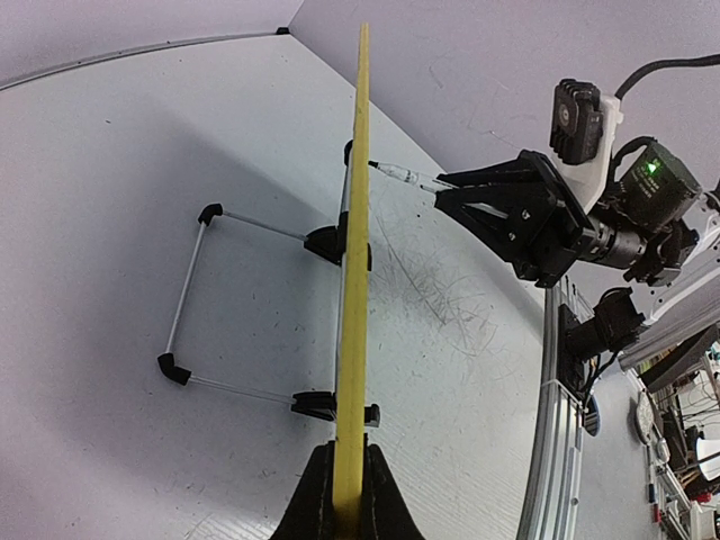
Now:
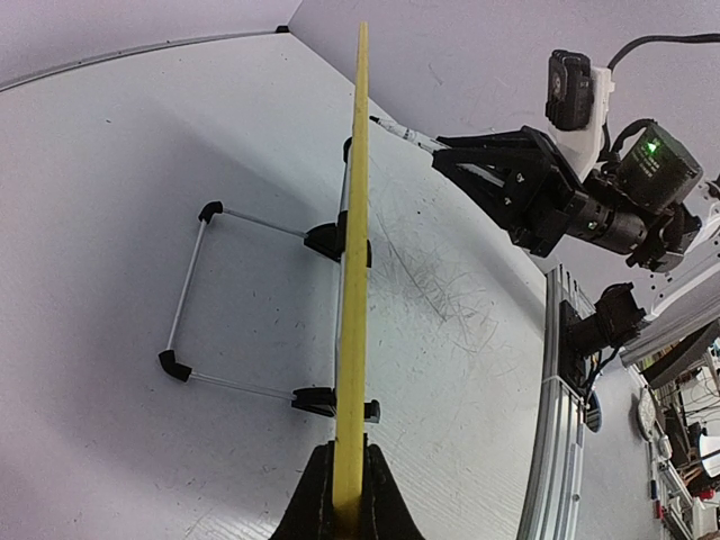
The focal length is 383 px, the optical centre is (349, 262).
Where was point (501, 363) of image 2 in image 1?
[500, 367]
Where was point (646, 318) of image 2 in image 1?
[645, 323]
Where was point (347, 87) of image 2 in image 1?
[347, 89]
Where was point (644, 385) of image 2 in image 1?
[642, 389]
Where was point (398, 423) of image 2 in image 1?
[398, 427]
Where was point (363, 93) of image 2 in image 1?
[365, 94]
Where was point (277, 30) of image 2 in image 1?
[277, 32]
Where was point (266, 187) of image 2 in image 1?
[265, 189]
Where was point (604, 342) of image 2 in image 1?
[603, 346]
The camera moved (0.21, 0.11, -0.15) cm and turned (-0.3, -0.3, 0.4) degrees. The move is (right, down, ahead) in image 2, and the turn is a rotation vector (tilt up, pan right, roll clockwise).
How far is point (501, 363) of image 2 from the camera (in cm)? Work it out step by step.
Same point in image 1: (500, 367)
Lens distortion: too large to triangulate
Depth by eye ≈ 45.3 cm
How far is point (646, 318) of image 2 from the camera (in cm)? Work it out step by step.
Same point in image 1: (645, 323)
Lens distortion: too large to triangulate
Depth by eye ≈ 44.2 cm
